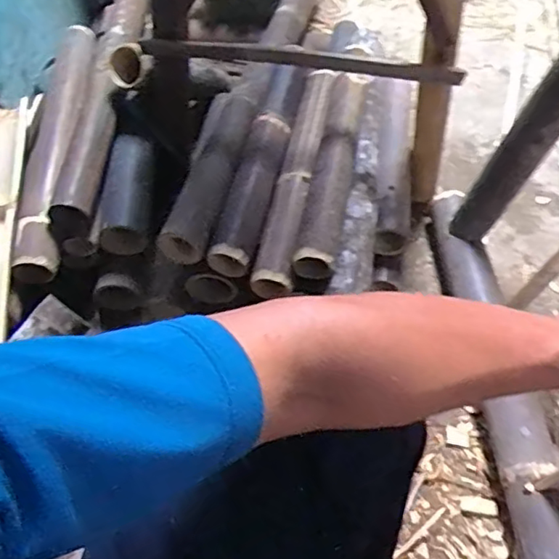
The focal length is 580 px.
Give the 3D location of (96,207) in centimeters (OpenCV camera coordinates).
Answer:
(-26.2, -10.2, 83.4)

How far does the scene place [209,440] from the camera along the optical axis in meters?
0.271

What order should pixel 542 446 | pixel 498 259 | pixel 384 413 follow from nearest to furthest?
pixel 384 413 → pixel 542 446 → pixel 498 259

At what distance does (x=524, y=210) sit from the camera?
105.3cm

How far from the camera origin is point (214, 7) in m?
1.255

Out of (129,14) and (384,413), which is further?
(129,14)

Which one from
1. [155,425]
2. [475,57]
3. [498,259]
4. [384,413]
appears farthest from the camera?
[475,57]

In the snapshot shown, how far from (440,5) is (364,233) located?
1.025ft

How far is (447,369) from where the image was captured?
351mm

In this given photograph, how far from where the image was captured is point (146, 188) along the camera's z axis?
880mm

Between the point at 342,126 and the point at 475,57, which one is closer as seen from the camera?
the point at 342,126

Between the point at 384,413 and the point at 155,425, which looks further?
the point at 384,413

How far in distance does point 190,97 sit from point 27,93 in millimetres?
281

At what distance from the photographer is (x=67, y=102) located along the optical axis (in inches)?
35.86

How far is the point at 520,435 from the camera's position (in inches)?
28.87

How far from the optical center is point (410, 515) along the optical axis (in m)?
0.765

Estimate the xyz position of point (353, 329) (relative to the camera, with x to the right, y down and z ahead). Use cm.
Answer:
(4.2, 2.8, 33.2)

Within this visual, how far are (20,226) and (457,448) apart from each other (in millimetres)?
688

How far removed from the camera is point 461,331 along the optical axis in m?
0.364

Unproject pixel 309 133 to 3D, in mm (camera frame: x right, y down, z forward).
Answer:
(46, -224, 897)

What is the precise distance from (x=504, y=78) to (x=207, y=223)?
32.85 inches

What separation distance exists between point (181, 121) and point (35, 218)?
1.261 ft

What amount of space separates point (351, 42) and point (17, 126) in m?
0.591
